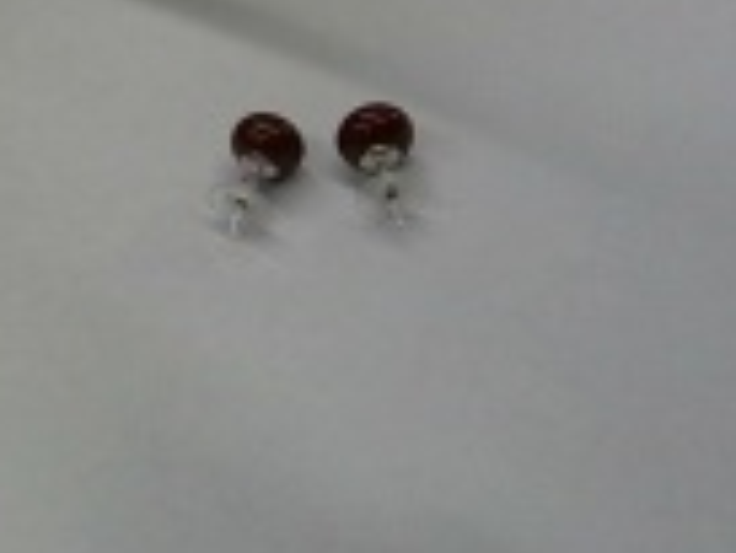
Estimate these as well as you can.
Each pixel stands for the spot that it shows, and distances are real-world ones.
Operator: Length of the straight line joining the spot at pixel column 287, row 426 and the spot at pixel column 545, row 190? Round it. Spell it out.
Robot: Two inches
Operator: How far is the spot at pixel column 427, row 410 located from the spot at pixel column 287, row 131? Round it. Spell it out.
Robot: Two inches
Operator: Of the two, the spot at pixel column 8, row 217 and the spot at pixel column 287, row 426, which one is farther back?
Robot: The spot at pixel column 8, row 217
